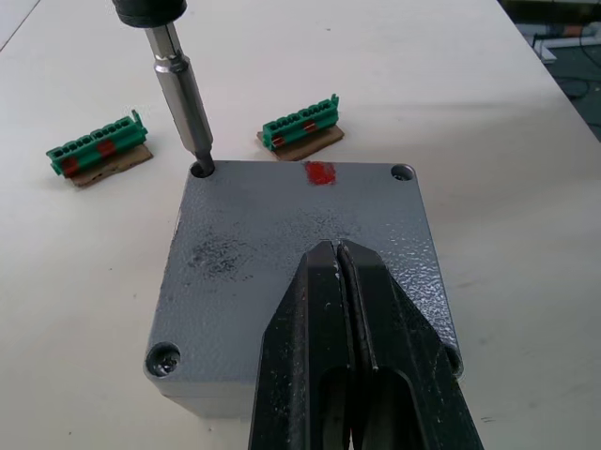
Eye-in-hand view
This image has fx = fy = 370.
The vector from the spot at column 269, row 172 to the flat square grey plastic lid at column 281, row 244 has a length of 2.7 centimetres.
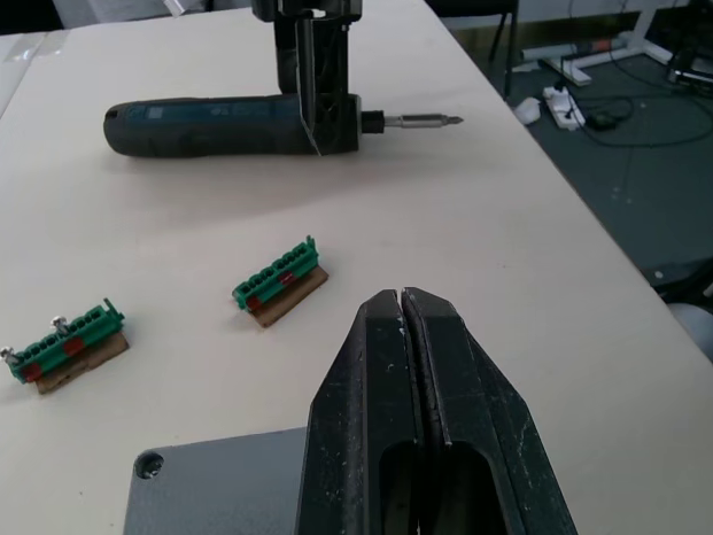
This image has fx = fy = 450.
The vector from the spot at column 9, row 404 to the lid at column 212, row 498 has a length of 14.0 centimetres.
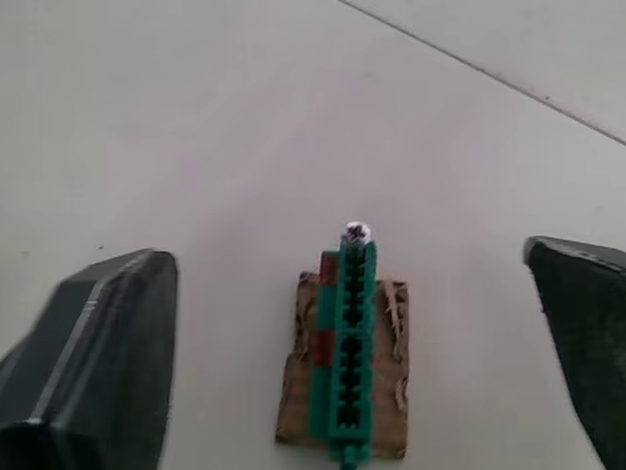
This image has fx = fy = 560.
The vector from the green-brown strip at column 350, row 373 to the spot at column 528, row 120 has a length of 10.4 centimetres.
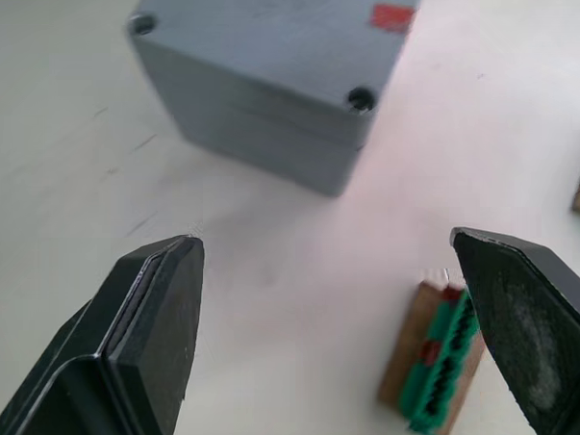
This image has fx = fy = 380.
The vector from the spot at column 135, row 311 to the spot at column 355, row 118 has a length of 6.7 centimetres.
